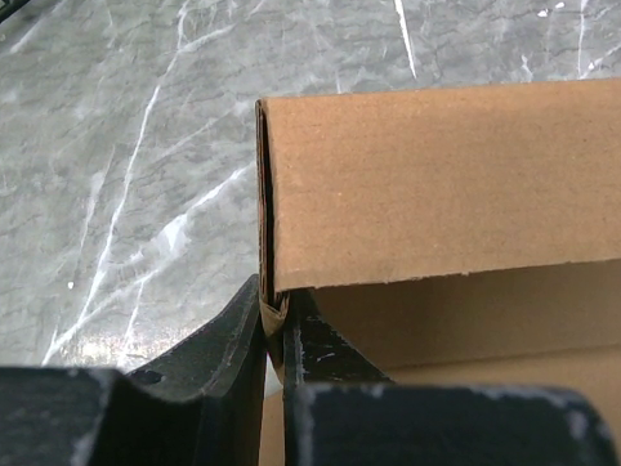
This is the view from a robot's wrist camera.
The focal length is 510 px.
Can you tell how far the box located at (481, 174) is from the camera, in inches?
4.0 in
Along the viewing direction, how far away is point (147, 54), in inches?
9.5 in
Distance of point (226, 1) from the lens, in inches?
9.9 in
ok so point (282, 52) and point (67, 268), which one is further away from the camera in this shot
point (282, 52)
Tell me which of point (181, 106) and point (486, 243) sits nearer to the lens.
point (486, 243)
From the camera, how far is point (255, 55), in inches?
9.5 in
